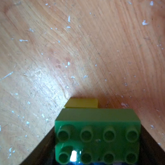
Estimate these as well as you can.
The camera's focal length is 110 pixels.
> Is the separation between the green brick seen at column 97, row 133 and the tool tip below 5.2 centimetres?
yep
